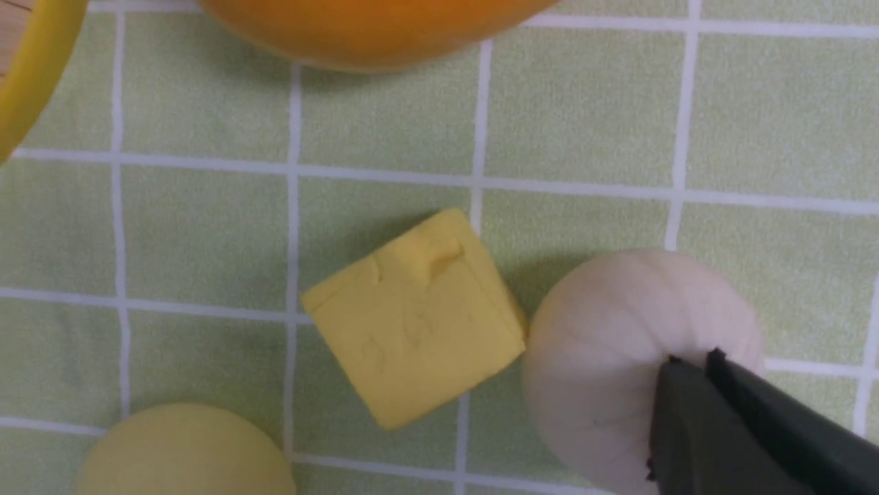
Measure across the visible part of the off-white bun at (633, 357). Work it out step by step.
Real size ≈ 5.0 cm
Edges: (552, 451), (711, 269)
Size in the image = sqrt((711 - 552)^2 + (451 - 269)^2) = 242 px
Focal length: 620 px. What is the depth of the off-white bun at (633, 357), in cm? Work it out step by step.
Distance = focal length * real size / size in the image = 620 * 5.0 / 242 = 12.8 cm
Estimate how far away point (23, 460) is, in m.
0.19
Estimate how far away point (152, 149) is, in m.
0.17
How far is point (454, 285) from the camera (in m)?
0.13
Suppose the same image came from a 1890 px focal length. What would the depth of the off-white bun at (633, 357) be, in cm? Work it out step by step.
Distance = focal length * real size / size in the image = 1890 * 5.0 / 242 = 39.0 cm
